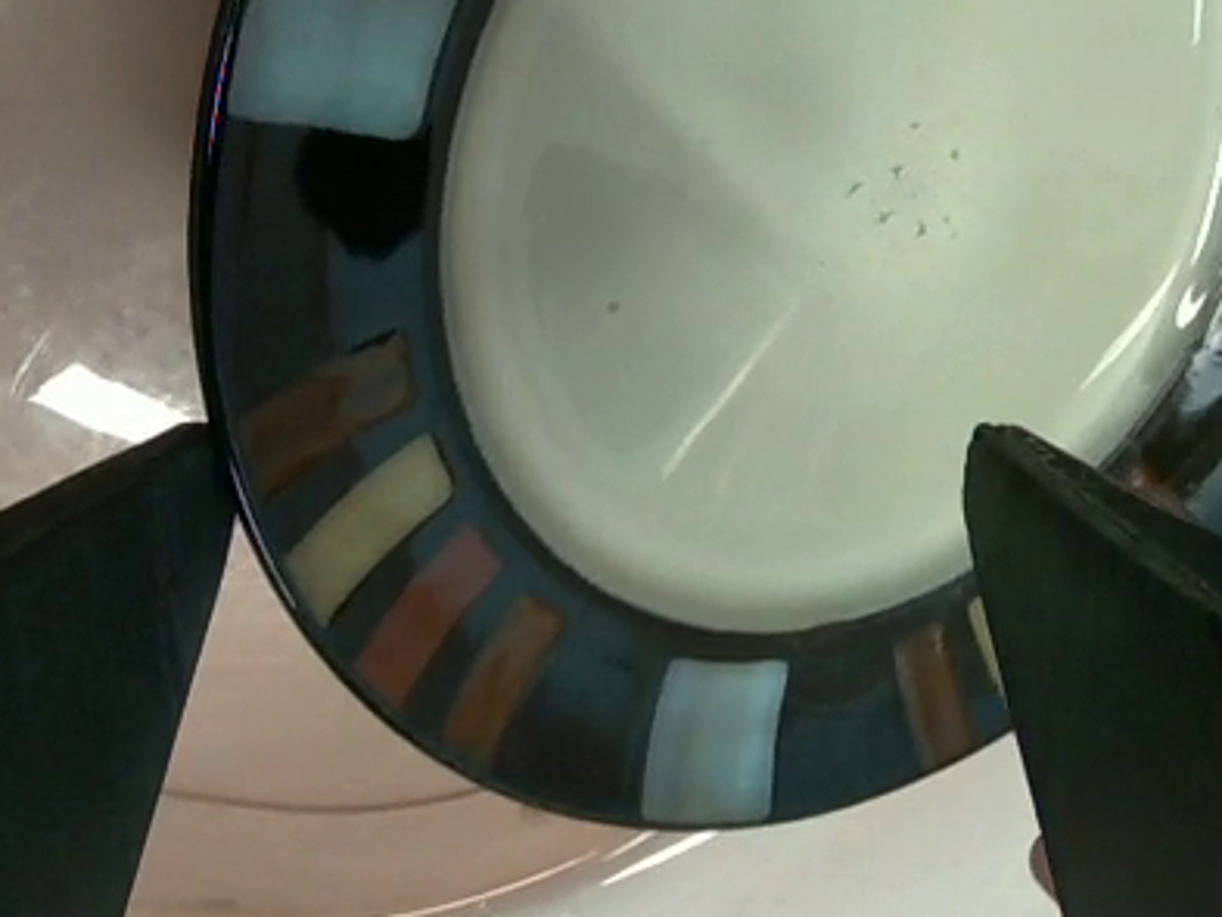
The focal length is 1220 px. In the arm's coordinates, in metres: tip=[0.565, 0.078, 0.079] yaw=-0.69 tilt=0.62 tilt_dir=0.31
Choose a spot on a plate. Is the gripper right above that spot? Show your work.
Plate: at (834, 10)
Where the gripper would land: (531, 360)
Offset right in the image ≈ 0.052 m
Offset up in the image ≈ 0.045 m
Image right, in the arm's axes = (cos(yaw), sin(yaw)) = (cos(-0.69), sin(-0.69)) = (0.771, -0.637)
Image up, in the arm's axes = (-sin(yaw), cos(yaw)) = (0.637, 0.771)
Move = offset right × image right + offset up × image up = 0.052 × (0.771, -0.637) + 0.045 × (0.637, 0.771) = (0.069, 0.002) m
Goal = tip + move = (0.565, 0.078) + (0.069, 0.002) = (0.634, 0.080) m
Length of the move = √(0.069² + 0.002²) = 0.069 m
Lined up (within 0.02 m)? 0.069 ≥ 0.02, so no
